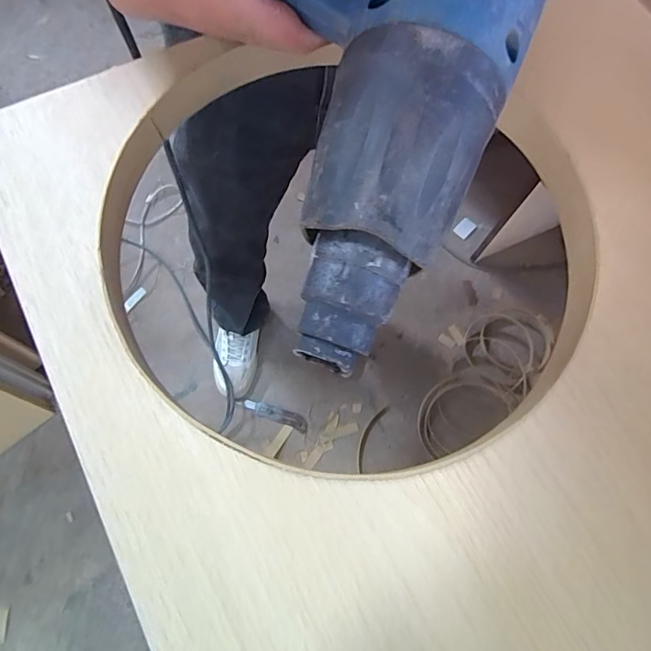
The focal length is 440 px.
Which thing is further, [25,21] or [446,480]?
[25,21]

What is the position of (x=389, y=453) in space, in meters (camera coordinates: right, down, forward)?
(0.152, 0.305, 1.054)

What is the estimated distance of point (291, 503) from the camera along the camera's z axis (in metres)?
0.163

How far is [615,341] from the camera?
0.185 metres

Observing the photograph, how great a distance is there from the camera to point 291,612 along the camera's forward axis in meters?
0.152

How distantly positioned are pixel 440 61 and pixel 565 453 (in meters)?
0.150

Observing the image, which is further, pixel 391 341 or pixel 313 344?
pixel 391 341

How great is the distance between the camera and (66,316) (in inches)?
7.09

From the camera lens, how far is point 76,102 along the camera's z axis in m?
0.213

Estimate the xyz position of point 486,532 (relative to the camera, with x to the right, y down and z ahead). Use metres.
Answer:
(0.059, 0.076, 0.162)

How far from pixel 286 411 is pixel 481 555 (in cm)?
95.3

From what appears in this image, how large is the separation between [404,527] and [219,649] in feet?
0.243

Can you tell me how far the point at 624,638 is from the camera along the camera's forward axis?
0.153 metres

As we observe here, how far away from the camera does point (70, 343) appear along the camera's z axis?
17.6 centimetres

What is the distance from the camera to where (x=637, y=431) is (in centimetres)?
17.6

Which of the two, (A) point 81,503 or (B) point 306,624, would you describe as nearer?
(B) point 306,624

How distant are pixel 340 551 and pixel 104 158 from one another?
194mm

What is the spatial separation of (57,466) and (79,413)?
1.083 m

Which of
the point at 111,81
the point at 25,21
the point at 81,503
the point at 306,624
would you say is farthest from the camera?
the point at 25,21

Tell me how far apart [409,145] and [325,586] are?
0.154 m

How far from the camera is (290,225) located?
116.1cm

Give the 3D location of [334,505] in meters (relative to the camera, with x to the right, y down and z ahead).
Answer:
(0.003, 0.066, 0.163)

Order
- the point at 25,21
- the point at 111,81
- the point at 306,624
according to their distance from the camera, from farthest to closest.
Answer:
the point at 25,21, the point at 111,81, the point at 306,624
